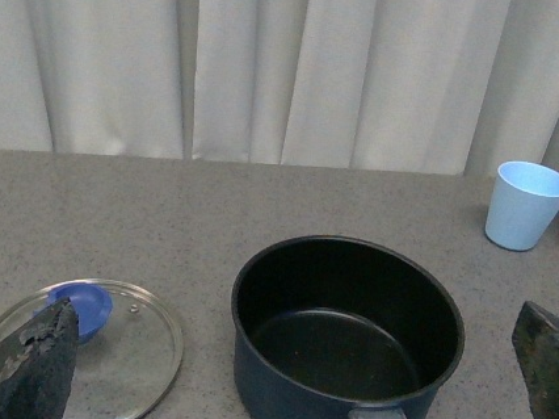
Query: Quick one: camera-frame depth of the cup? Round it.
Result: 0.55 metres.
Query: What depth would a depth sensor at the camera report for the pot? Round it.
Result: 0.47 metres.
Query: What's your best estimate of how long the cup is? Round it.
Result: 0.11 metres.
